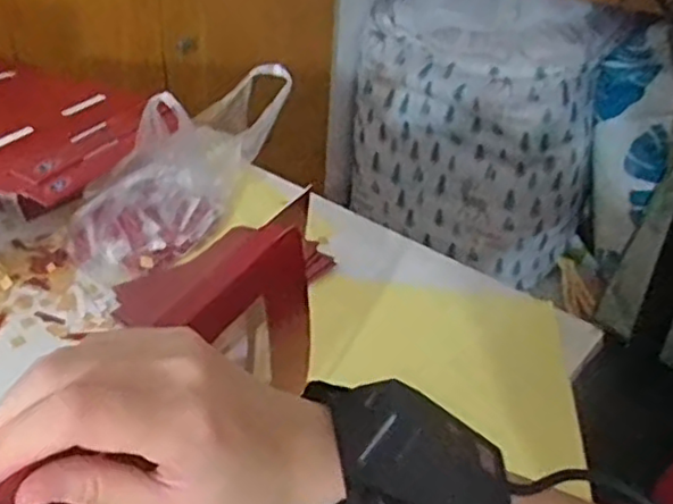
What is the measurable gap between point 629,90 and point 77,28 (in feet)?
3.166

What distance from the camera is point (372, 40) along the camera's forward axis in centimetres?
154.0

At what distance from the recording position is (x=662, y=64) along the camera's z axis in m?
1.303

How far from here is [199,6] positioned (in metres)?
1.270

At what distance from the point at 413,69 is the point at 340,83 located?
6.92 inches

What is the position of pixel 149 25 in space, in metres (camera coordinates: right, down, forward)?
(-0.270, -0.327, 1.072)

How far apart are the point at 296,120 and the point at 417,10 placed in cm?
33.1

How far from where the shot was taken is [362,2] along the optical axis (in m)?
1.532

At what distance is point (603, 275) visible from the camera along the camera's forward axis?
1537 mm

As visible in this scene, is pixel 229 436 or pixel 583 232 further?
pixel 583 232

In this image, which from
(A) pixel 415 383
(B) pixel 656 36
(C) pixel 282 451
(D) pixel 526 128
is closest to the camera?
(C) pixel 282 451

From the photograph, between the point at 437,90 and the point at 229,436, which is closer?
the point at 229,436

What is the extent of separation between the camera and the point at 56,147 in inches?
27.07

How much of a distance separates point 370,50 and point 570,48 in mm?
406

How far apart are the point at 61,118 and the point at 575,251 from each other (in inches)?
45.73

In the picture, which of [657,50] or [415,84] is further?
[415,84]

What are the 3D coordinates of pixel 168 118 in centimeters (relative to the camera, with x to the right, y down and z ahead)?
(-13.9, -11.0, 61.4)

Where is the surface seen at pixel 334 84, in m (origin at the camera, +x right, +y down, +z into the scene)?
(-0.004, -0.350, 1.557)

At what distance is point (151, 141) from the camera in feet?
2.103

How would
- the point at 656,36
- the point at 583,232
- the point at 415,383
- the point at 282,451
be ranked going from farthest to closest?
the point at 583,232 > the point at 656,36 > the point at 415,383 > the point at 282,451

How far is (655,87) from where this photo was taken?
1.345m

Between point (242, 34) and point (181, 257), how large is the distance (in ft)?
2.643

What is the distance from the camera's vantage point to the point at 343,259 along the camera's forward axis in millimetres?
718
